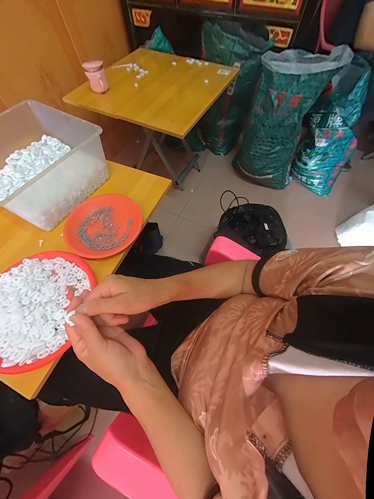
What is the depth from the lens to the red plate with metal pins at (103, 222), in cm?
49.7
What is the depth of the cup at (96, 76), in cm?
77.8
